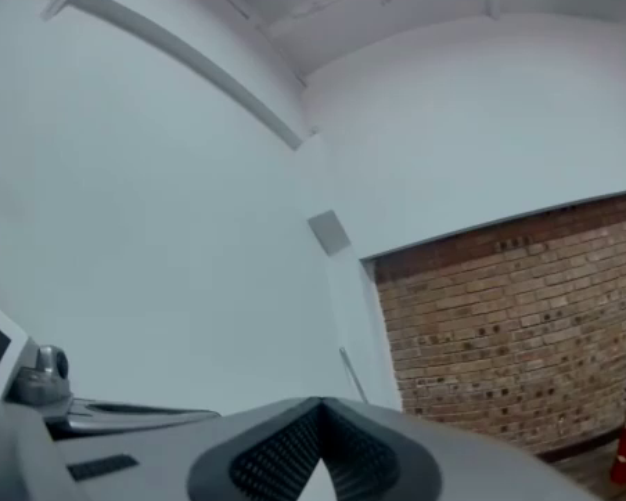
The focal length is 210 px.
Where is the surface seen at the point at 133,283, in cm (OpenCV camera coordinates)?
(-34.4, 4.8, 33.1)

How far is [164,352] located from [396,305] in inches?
42.03

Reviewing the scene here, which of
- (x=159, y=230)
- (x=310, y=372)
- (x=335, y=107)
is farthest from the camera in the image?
(x=335, y=107)

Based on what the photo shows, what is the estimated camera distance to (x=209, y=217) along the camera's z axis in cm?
54.7

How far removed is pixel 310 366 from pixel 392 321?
1.913 ft

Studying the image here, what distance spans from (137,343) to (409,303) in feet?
3.720

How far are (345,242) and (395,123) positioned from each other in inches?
29.00

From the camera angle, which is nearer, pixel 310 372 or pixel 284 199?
pixel 310 372

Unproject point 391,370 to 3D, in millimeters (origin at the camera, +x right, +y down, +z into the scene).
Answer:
(444, 665, 1003)

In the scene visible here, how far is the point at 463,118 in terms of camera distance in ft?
2.903

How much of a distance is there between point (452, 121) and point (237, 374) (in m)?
1.427

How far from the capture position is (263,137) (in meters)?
0.942

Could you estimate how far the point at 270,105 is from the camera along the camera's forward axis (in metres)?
0.937

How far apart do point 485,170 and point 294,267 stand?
98.8cm

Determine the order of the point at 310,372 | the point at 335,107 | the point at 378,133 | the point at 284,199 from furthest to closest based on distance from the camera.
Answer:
the point at 335,107, the point at 378,133, the point at 284,199, the point at 310,372

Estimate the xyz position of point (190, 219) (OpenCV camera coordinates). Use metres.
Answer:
(-0.304, -0.085, 0.492)

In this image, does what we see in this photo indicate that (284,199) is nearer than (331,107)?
Yes

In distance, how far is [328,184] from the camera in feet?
3.422

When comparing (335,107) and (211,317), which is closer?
(211,317)

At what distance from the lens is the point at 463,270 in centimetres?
92.4

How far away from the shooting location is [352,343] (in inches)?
37.79

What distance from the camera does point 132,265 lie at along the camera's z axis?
1.114 feet

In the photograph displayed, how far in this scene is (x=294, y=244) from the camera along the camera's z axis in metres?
0.886
